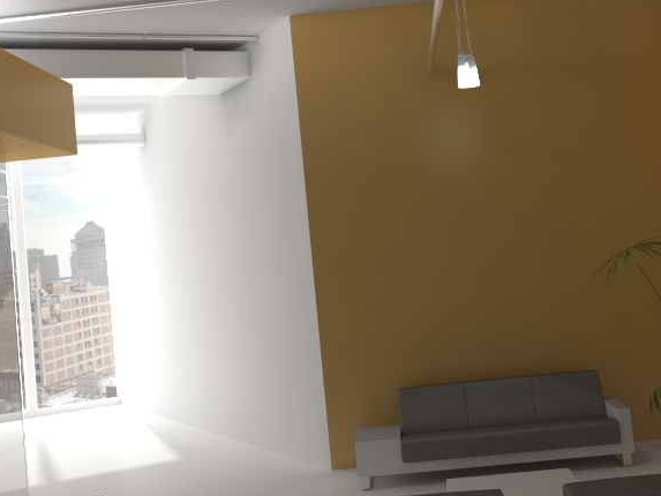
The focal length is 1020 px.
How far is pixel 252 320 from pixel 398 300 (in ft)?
7.49

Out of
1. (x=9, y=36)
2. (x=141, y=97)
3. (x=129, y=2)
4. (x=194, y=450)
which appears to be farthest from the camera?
(x=141, y=97)

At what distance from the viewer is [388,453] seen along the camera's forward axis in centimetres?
904

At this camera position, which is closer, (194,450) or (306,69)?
(306,69)

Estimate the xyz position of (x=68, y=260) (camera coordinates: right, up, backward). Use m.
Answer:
(-4.32, -0.19, -17.12)

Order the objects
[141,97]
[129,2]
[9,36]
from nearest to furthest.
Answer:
1. [129,2]
2. [9,36]
3. [141,97]

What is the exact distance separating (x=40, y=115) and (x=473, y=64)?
12.7 feet

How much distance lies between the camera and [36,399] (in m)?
16.8

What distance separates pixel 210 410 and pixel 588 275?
18.1 feet

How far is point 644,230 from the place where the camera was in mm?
9902

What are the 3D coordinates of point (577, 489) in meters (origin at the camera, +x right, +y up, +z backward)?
(1.57, -1.53, -6.59)

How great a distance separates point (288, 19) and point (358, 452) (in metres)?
4.29

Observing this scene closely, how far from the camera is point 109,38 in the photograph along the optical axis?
10307mm

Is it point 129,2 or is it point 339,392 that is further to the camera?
point 339,392

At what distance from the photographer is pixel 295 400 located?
10777mm

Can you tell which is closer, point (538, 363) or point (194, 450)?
point (538, 363)

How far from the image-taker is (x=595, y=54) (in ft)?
32.6

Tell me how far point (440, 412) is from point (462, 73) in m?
3.34

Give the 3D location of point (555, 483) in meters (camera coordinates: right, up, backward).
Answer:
(1.73, -1.80, -7.94)

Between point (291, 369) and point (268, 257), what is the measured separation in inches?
48.7

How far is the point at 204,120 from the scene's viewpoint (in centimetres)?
1266

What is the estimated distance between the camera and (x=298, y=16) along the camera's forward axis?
1017 centimetres

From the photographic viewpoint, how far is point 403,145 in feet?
33.1
